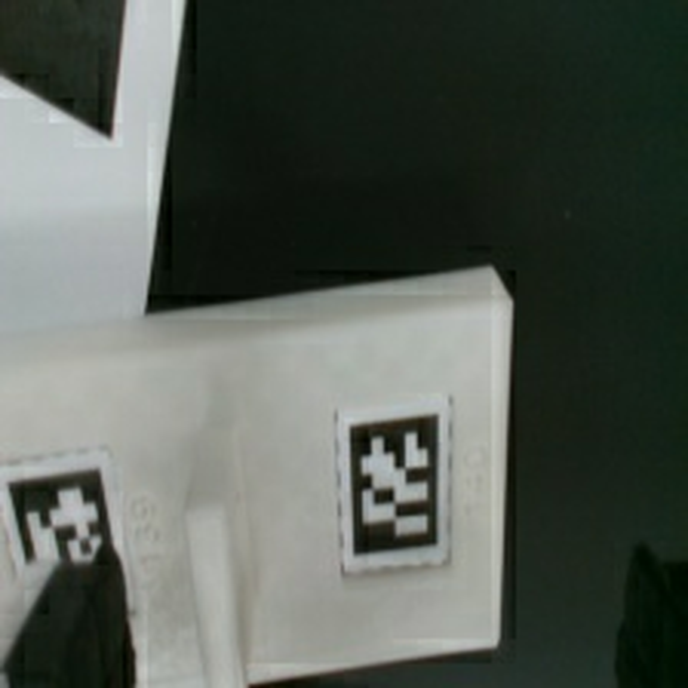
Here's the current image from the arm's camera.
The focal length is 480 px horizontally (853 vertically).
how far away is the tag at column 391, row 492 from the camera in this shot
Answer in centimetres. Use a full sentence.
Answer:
The camera sees the tag at column 391, row 492 at a depth of 11.2 centimeters.
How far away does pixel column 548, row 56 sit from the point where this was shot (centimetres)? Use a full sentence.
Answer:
Relative to the camera, pixel column 548, row 56 sits at a depth of 10.4 centimeters.
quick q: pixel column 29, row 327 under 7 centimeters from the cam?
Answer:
No
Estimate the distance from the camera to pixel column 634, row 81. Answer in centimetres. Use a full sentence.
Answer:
The camera is separated from pixel column 634, row 81 by 10.6 centimeters.
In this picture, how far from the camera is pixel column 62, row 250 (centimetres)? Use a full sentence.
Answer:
In camera coordinates, pixel column 62, row 250 has a depth of 10.8 centimeters.
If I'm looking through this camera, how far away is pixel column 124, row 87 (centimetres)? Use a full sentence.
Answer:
Looking through the camera, pixel column 124, row 87 is about 10.1 centimeters away.
